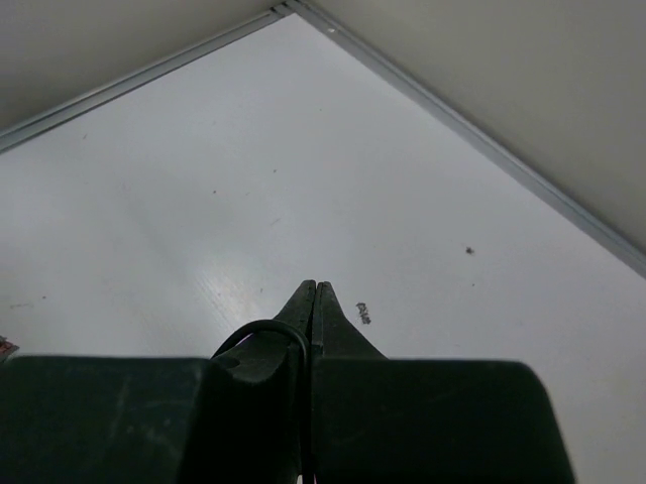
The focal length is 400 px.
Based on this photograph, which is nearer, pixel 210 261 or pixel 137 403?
pixel 137 403

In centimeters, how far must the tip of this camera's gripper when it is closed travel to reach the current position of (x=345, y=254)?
37.5

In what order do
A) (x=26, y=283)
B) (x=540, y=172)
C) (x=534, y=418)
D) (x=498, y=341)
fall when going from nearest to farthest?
(x=534, y=418) < (x=498, y=341) < (x=26, y=283) < (x=540, y=172)

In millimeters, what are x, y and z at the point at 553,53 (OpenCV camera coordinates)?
(270, -226, 477)

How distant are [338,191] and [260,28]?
41.1 cm

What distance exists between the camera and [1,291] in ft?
1.62

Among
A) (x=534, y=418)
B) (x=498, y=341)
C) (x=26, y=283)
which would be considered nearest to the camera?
(x=534, y=418)

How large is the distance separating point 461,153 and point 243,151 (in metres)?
0.34

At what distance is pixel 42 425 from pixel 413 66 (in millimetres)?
741

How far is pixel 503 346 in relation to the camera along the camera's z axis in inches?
18.33

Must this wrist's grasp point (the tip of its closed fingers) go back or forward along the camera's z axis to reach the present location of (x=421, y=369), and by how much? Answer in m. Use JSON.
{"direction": "back", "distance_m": 0.116}

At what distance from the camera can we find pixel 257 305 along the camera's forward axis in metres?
0.49

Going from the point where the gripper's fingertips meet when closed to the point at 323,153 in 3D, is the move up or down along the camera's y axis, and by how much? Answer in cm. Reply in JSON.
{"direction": "up", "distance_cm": 14.9}

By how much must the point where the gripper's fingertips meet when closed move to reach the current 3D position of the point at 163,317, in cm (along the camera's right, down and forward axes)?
(-20.0, 7.6, 33.1)

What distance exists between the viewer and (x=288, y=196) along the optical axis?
0.57 meters

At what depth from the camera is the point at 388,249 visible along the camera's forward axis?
527mm

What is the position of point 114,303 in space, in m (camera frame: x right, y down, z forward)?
(-0.270, 0.079, 0.488)

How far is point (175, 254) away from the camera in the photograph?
52.1 cm

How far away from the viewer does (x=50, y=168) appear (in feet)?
1.93

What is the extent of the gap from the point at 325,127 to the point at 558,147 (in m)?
0.34

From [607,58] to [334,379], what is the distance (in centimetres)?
54.5

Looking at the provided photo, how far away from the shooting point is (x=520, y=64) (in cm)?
52.1

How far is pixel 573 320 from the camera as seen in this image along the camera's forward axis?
0.48 meters

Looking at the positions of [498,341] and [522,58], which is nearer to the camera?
[498,341]

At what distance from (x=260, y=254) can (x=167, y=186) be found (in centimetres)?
18.3

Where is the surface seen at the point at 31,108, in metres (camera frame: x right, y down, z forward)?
(-0.506, -0.221, 0.660)

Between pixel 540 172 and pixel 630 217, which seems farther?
pixel 540 172
